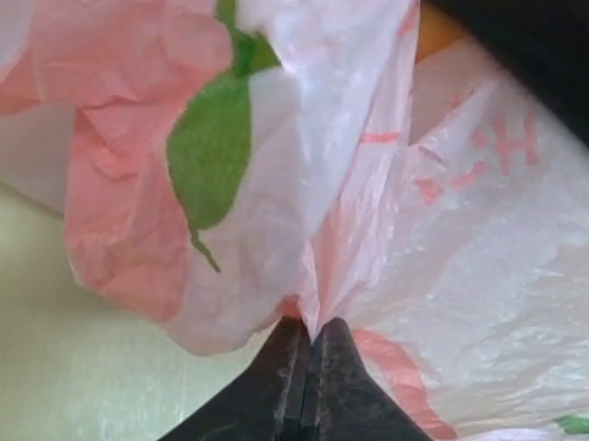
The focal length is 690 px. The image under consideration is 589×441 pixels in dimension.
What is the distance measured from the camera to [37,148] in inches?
6.92

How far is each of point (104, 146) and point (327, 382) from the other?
0.081 meters

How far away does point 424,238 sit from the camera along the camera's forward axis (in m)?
0.188

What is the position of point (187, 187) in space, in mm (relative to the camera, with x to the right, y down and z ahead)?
(-20, -6, 131)

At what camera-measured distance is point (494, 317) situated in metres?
0.197

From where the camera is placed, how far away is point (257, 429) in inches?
3.32

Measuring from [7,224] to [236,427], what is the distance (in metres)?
0.121

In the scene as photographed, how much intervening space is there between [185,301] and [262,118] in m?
0.045

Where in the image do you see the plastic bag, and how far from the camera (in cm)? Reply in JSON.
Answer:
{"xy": [512, 266], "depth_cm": 20.1}

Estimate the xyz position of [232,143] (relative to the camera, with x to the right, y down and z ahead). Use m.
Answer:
(-0.010, -0.013, 0.121)

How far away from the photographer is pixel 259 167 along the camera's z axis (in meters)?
0.120

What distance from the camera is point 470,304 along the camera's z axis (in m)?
0.195

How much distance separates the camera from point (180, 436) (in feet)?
0.276

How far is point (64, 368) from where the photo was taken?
0.621 feet

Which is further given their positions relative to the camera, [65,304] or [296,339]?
[65,304]

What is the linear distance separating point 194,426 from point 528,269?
5.66 inches

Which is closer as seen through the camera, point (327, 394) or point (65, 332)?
point (327, 394)

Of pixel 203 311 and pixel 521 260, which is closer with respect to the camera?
pixel 203 311
